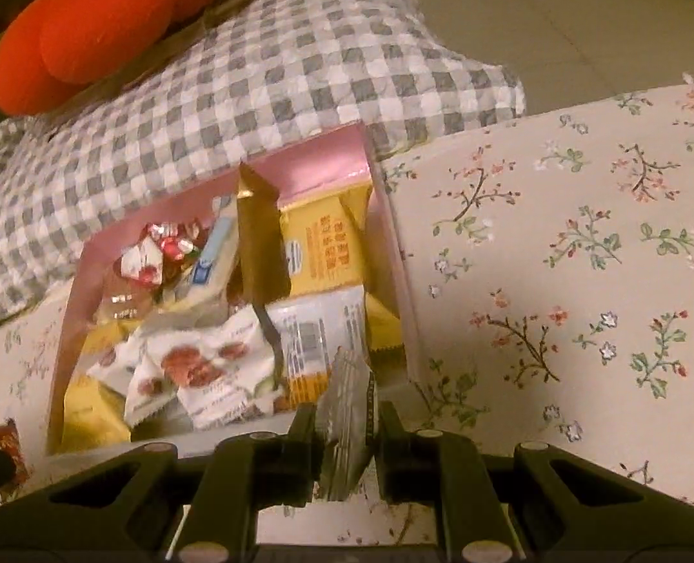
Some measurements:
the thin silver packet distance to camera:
0.12 meters.
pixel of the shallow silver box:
No shallow silver box in view.
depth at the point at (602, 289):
0.24 meters.
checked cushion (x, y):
(284, 59)
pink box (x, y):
(323, 156)
